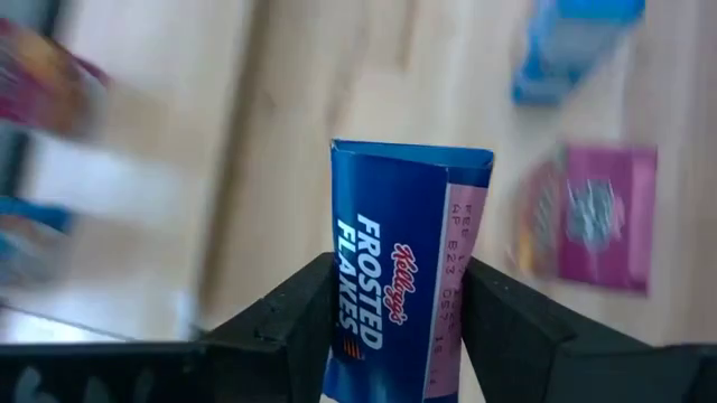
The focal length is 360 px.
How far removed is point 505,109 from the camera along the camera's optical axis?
1.020ft

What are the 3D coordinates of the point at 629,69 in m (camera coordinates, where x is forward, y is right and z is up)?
(0.297, 0.221, 0.112)

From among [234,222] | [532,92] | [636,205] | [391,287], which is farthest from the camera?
[234,222]

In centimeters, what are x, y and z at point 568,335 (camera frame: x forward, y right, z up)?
(6.0, 3.5, -2.2)

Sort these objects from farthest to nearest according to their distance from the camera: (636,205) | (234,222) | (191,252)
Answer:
1. (234,222)
2. (191,252)
3. (636,205)

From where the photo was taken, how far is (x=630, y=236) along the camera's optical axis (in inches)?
6.75

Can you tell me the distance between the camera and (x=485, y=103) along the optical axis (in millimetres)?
315

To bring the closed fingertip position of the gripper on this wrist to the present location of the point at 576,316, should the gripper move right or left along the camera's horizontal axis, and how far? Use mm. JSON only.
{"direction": "right", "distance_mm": 30}

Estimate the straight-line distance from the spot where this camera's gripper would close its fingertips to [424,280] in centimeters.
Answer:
2.4

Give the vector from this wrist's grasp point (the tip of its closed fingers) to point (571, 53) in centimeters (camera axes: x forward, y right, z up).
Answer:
(10.4, 11.5, 10.9)

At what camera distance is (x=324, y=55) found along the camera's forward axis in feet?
1.146

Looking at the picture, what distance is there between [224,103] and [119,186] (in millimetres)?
121

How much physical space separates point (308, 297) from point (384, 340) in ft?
0.085

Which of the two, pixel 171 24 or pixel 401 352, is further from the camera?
pixel 171 24

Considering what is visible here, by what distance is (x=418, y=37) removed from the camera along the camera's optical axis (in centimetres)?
33.4

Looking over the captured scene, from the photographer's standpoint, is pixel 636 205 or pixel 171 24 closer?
pixel 636 205

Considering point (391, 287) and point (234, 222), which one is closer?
point (391, 287)

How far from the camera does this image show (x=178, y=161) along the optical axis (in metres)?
0.313

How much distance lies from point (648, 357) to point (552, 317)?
0.081ft

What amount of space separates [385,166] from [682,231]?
0.307 metres

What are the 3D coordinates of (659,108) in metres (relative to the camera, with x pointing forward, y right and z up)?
(0.289, 0.240, 0.078)

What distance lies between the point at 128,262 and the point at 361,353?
0.975ft

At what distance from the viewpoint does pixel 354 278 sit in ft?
0.298

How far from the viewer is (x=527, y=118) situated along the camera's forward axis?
1.007 feet

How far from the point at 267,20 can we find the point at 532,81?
0.860 ft

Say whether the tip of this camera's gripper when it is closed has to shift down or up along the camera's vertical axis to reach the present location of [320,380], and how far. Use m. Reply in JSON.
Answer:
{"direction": "down", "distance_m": 0.023}

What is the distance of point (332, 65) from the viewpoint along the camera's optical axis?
0.346 meters
